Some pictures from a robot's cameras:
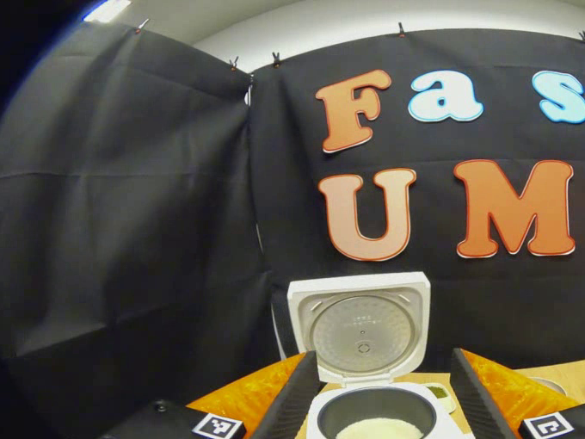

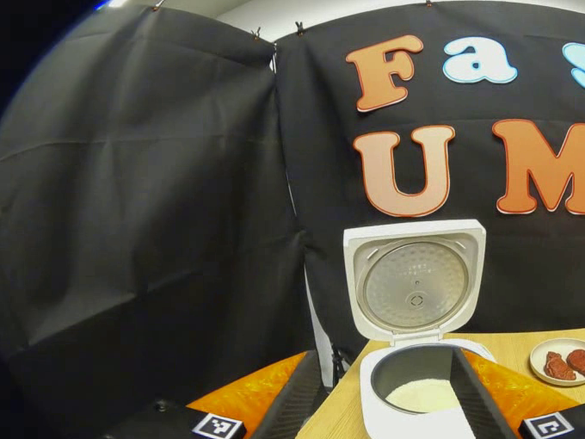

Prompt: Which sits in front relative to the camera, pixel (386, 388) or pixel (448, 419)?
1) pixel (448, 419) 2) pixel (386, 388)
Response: 1

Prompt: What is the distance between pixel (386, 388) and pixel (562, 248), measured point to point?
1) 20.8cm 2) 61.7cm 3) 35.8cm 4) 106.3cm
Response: 2

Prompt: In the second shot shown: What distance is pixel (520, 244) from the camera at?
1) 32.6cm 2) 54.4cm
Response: 2

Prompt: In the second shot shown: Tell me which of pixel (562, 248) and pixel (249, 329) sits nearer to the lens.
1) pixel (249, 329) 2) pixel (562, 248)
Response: 2

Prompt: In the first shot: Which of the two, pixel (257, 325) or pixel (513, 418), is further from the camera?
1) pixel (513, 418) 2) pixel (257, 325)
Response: 2

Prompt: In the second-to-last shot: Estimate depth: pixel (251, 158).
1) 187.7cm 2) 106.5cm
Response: 2

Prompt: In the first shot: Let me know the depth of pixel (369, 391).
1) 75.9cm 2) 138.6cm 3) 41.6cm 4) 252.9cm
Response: 3

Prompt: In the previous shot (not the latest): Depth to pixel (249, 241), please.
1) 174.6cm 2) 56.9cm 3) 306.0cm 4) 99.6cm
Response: 4

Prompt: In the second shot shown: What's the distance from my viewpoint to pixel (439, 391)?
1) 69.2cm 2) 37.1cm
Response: 2

